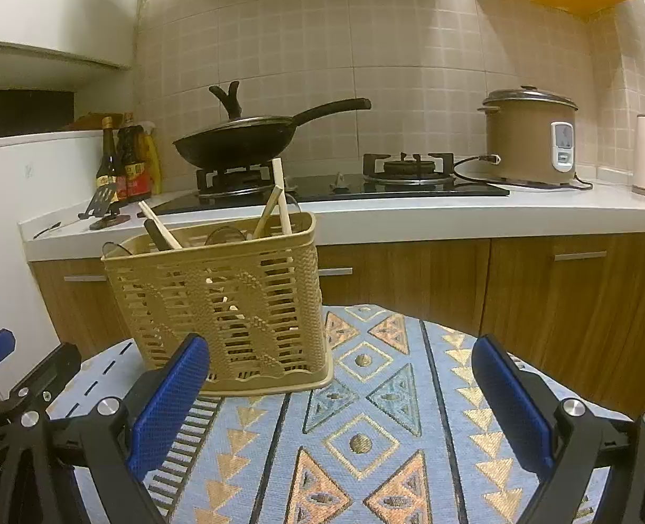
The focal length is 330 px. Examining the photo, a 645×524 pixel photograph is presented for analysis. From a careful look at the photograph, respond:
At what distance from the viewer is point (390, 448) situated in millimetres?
207

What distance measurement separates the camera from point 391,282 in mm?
504

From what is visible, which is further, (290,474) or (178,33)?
(178,33)

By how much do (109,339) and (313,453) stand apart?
24.03 inches

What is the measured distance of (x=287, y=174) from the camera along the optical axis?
1.024 metres

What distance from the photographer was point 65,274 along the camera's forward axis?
1.798 ft

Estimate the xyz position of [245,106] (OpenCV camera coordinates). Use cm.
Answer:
(-25.6, -50.2, 95.2)

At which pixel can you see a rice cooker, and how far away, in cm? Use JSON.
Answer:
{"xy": [530, 140], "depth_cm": 61.7}

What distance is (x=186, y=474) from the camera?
0.629 feet

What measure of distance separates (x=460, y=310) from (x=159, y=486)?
0.504 meters

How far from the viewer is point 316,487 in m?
0.182

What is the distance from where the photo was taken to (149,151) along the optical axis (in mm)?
953

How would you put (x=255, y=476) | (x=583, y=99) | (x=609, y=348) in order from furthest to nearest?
(x=583, y=99)
(x=609, y=348)
(x=255, y=476)

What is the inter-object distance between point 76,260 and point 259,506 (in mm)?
611

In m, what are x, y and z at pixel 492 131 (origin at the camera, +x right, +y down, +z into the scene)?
(0.442, -0.343, 0.721)

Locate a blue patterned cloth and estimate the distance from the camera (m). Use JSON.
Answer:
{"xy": [371, 436], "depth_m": 0.220}

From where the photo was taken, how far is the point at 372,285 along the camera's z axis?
50.6cm

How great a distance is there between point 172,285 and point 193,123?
947 mm

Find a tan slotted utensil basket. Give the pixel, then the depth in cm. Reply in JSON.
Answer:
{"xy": [228, 303], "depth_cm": 24.2}

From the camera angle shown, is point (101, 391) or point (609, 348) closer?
point (101, 391)
